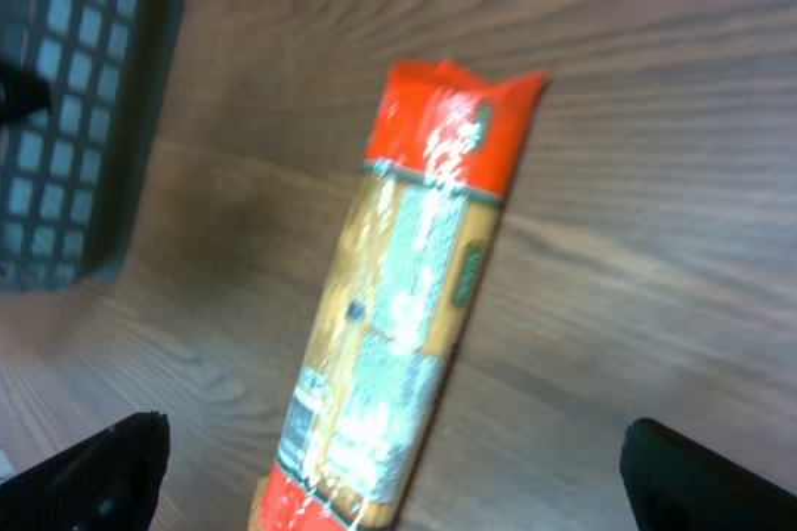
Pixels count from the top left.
wrist view, how much up or down to line the jaws with the long pasta pack near (453, 119)? Report lengths in inches. Answer in a sentence. Measured in the wrist cam image, the long pasta pack near (453, 119)'s vertical distance from the end effector's aim line is 1.5 inches up.
Is the long pasta pack near (453, 119) sitting left or right of the fingertips? Answer in a sentence. To bring the tool in line with the long pasta pack near (453, 119), nudge it right.
Camera-to-long pasta pack near (453, 119) range? Report lengths in inches. Answer in a sentence. The z-distance from the camera to the long pasta pack near (453, 119) is 9.1 inches.
